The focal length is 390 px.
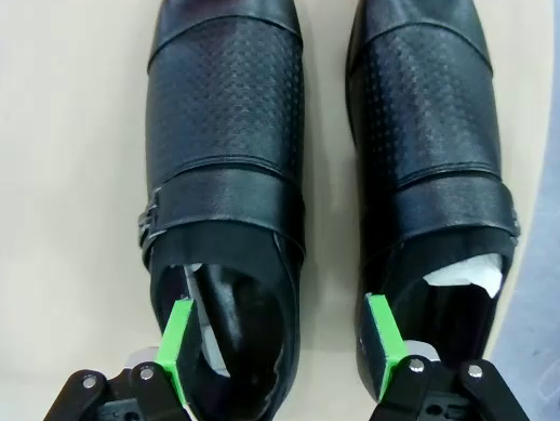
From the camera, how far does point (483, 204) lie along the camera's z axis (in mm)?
144

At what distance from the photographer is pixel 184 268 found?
15.1cm

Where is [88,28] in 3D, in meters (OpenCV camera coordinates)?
(-0.122, -0.115, 0.211)

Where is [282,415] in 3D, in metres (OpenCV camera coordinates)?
(0.003, 0.166, 0.290)

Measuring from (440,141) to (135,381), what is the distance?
146 millimetres

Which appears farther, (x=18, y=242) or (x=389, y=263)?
(x=18, y=242)

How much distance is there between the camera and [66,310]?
267 mm

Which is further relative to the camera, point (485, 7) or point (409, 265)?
point (485, 7)

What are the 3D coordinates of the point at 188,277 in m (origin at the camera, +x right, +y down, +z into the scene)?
(-0.037, 0.027, 0.153)

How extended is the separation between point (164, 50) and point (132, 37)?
5.3 centimetres

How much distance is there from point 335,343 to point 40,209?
0.763 ft

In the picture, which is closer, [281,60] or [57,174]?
[281,60]

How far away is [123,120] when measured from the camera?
22.8cm

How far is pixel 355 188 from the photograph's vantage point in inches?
9.34

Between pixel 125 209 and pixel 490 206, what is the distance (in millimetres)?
211

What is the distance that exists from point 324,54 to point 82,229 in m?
0.196

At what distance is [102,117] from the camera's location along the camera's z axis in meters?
0.227

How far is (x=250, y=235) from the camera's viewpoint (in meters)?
0.146

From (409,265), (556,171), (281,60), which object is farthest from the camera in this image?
(556,171)

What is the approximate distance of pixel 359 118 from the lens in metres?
0.197

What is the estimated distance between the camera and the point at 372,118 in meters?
0.183

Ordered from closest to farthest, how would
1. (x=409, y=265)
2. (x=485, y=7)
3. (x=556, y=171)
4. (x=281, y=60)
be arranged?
1. (x=409, y=265)
2. (x=281, y=60)
3. (x=485, y=7)
4. (x=556, y=171)
